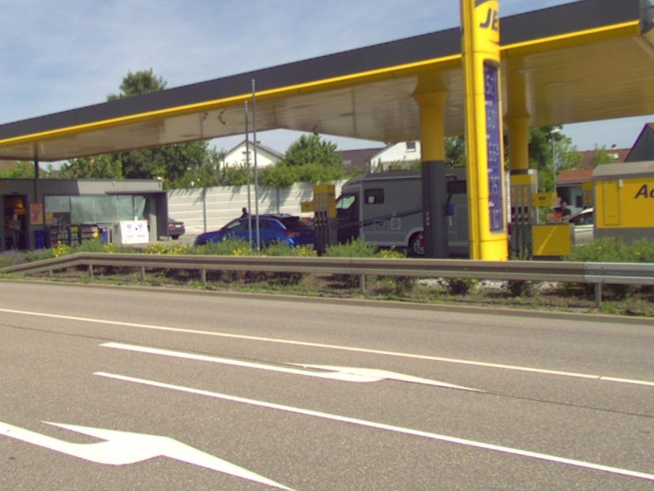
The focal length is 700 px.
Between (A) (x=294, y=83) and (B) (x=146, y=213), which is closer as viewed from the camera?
(A) (x=294, y=83)

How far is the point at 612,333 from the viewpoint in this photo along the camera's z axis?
1024 centimetres

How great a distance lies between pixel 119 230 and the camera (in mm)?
35943

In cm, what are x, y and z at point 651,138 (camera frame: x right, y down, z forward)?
(2851, -940, 6918)

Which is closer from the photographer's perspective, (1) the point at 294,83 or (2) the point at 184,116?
(1) the point at 294,83

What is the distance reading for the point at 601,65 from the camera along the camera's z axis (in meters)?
19.5

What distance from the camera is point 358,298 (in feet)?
44.5

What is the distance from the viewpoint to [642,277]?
37.2ft

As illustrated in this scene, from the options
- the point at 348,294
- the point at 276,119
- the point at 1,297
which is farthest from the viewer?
the point at 276,119

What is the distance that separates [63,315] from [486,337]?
7153 mm

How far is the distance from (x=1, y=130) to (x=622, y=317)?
81.5ft

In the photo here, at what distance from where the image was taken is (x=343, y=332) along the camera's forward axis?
10.1 metres

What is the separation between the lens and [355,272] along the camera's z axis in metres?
13.7

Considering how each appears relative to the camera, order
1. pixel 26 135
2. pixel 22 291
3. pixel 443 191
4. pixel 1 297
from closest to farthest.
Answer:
pixel 1 297 < pixel 22 291 < pixel 443 191 < pixel 26 135

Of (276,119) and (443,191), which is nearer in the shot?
(443,191)

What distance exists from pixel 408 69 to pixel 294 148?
41.2 meters

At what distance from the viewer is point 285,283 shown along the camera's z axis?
15.6 m

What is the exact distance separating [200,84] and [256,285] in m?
8.92

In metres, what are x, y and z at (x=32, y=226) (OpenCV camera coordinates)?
(-14.44, -0.90, 32.51)

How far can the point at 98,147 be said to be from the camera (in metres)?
29.2

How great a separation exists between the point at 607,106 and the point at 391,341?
21.2 meters

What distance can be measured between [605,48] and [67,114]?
58.6 ft

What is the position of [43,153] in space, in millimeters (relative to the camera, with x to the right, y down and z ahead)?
(-13009, -4105, 30441)
